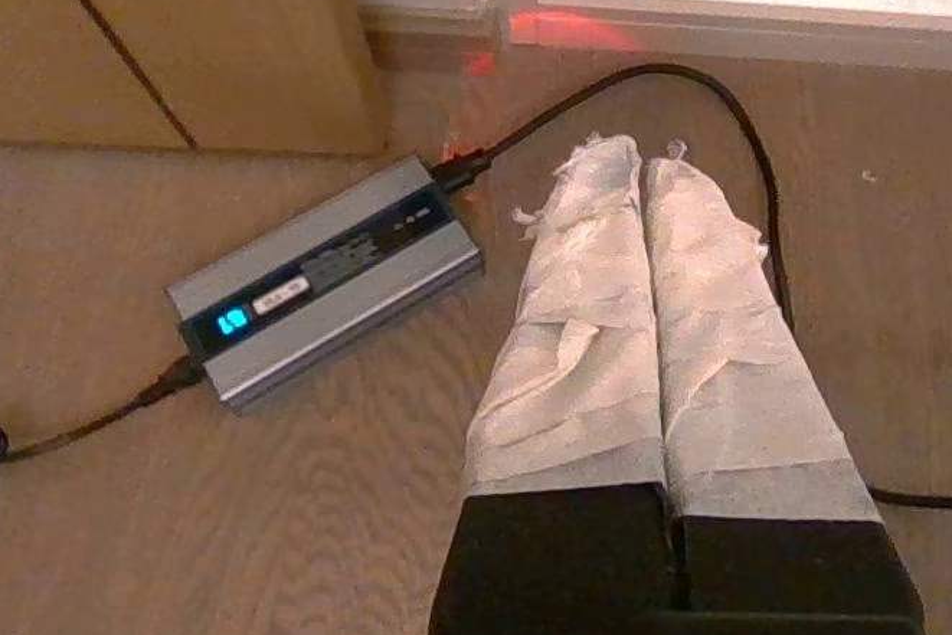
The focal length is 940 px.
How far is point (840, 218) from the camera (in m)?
0.779
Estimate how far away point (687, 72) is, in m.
0.831
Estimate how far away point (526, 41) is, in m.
0.840
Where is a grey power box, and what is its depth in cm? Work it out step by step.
Position in the image: (372, 251)
Endpoints: (192, 356), (448, 207)
Span in the image = sqrt((448 - 192)**2 + (356 - 207)**2) = 296 px
Real span ~ 21.6 cm
Distance = focal length * real span / span in the image = 940 * 21.6 / 296 = 68.6 cm
